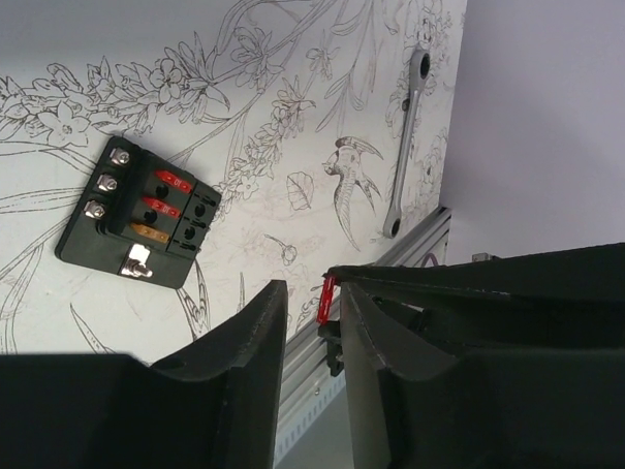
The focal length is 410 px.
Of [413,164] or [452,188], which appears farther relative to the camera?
[452,188]

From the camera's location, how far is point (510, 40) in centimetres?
56.4

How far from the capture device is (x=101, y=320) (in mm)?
236

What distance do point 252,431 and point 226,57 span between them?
237 mm

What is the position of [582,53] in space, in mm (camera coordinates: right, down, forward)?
(357, -240, 531)

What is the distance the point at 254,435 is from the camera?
0.275 feet

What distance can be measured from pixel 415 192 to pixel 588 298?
46.3 centimetres

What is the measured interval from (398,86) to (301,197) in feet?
0.638

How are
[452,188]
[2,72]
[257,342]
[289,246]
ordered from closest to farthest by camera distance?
[257,342] < [2,72] < [289,246] < [452,188]

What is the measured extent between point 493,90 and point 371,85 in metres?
0.294

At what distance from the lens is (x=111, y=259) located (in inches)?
8.87

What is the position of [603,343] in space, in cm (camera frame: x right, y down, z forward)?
(10.7, 4.0, 14.5)

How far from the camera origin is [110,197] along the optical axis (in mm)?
212

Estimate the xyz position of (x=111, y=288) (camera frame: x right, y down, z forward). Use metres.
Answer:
(-0.118, 0.032, 0.235)

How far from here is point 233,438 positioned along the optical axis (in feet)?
0.214

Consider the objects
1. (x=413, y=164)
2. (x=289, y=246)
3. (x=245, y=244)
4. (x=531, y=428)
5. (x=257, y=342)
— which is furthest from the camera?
(x=413, y=164)

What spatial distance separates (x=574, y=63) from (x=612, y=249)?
52.6cm

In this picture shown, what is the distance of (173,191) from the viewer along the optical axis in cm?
22.8

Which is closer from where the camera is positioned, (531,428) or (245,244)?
(531,428)

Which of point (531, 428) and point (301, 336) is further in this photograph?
point (301, 336)

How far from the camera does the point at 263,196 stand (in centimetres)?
32.2

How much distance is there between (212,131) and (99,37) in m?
0.084

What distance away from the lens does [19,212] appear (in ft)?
0.611
